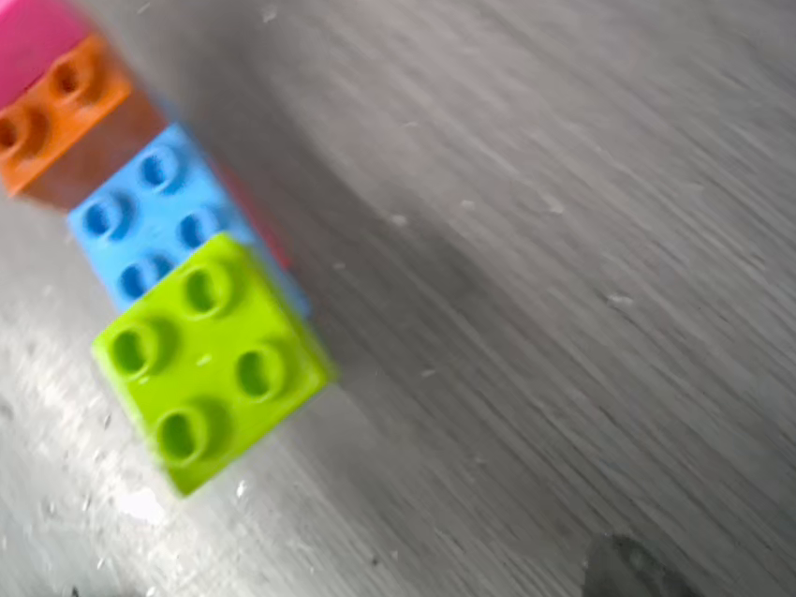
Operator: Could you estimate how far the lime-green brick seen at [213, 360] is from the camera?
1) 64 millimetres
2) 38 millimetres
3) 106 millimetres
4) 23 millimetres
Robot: 3
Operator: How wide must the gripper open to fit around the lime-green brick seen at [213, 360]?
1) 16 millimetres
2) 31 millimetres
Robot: 2
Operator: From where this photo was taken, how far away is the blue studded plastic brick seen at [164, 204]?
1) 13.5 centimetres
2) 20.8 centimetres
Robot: 1
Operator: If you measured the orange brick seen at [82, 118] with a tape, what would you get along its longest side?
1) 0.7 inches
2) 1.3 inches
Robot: 2
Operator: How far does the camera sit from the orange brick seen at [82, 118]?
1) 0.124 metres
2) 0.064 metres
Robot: 1
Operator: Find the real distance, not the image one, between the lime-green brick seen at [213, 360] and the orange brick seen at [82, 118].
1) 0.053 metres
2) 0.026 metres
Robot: 1
